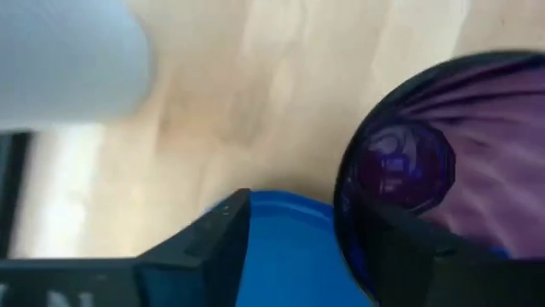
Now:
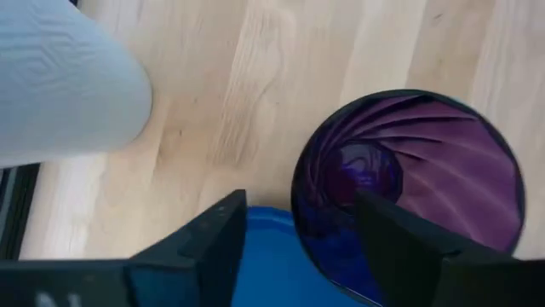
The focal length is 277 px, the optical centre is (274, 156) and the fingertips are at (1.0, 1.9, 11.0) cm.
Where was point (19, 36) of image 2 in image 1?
out of view
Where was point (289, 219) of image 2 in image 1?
[306, 206]
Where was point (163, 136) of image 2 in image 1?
[165, 108]
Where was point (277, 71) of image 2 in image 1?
[299, 30]
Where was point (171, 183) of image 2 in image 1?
[174, 161]
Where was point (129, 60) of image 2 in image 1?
[123, 17]
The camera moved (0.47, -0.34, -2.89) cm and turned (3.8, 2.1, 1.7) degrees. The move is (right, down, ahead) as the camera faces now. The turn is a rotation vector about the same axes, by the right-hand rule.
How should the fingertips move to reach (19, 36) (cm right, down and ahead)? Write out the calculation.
Same point in image 1: out of view, so can't triangulate
Estimated depth ≈ 10.7 cm
Right of the camera ≈ -10.0 cm
Down from the camera ≈ -4.7 cm
From the fingertips = (right, down, depth) - fingertips = (-10.0, -4.7, 10.7) - (1.0, 1.9, 11.0) = (-11.0, -6.6, -0.3) cm
Between the fingers? no
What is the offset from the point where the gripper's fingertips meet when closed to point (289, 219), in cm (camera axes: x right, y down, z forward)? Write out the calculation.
Same point in image 1: (306, 206)
Lens distortion: small
With the camera's turn undone = (306, 206) rotated by (-3.8, -2.1, -1.7) degrees = (298, 224)
Shift in x = 298 - 289 = 9 px, too small to triangulate
Estimated depth ≈ 20.5 cm
Right of the camera = (x - centre x) × depth / focal length = (289 - 274) × 20.5 / 277 = 1.1 cm
Down from the camera = (y - centre y) × depth / focal length = (219 - 156) × 20.5 / 277 = 4.7 cm
From the fingertips = (right, down, depth) - fingertips = (1.1, 4.7, 20.5) - (1.0, 1.9, 11.0) = (0.1, 2.8, 9.5) cm
Between the fingers? no
